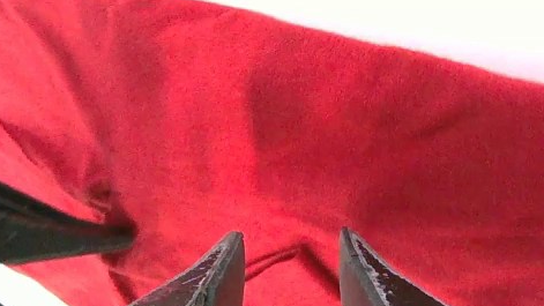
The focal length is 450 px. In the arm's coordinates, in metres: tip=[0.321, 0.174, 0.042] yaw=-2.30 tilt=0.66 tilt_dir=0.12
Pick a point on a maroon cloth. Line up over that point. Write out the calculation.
Maroon cloth: pixel (189, 120)
Going straight down, the gripper lands at: (319, 215)
Error right in the image: about -0.057 m
Error up in the image: about 0.027 m
Image right, in the arm's axes = (cos(yaw), sin(yaw)) = (cos(-2.30), sin(-2.30)) = (-0.666, -0.746)
Image up, in the arm's axes = (-sin(yaw), cos(yaw)) = (0.746, -0.666)
Move = error right * image right + error up * image up = -0.057 * (-0.666, -0.746) + 0.027 * (0.746, -0.666) = (0.058, 0.025) m
Target = tip + move = (0.321, 0.174) + (0.058, 0.025) = (0.379, 0.199) m
Length of the move = sqrt(0.058^2 + 0.025^2) = 0.063 m
Lined up before moving (within 0.02 m)? 0.063 >= 0.02, so no
